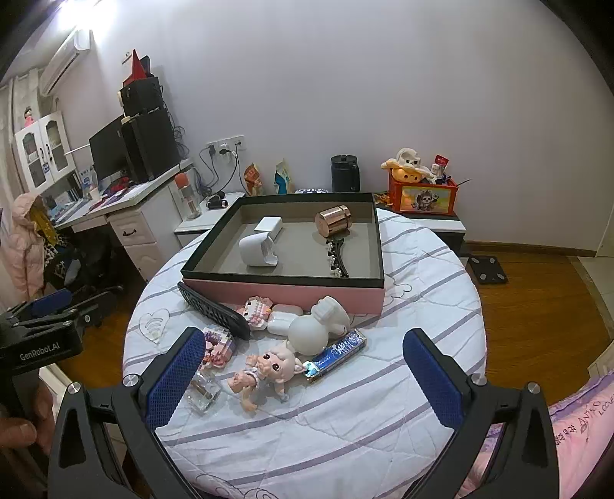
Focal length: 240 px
- the white holder how wide
Roughly is fine. Use a full sentence.
- A grasp on the white holder requires a jaw opening of about 5 cm.
- Estimate depth: the white holder. Roughly is fine. Use a full sentence.
- The camera sees the white holder at a depth of 35 cm.
- Distance from camera: which is greater, the blue packet or the copper cylinder? Use a full sentence.
- Comparing the copper cylinder and the blue packet, the more distant object is the copper cylinder.
- Give me the direct distance from the black hair clip near (337, 258) to the pink doll near (265, 370). Roughly is fine. Use a full sentence.
- Going straight from the black hair clip to the pink doll covers 20 cm.
- Please tell me whether the orange toy box or the pink doll is farther from the camera. Use a full sentence.
- Looking at the orange toy box and the pink doll, the one further back is the orange toy box.
- I need the actual distance from the white holder near (258, 250) to the copper cylinder near (332, 222), not the on-screen one. Roughly is fine. Use a full sentence.
- The estimated distance from the copper cylinder to the white holder is 14 cm.
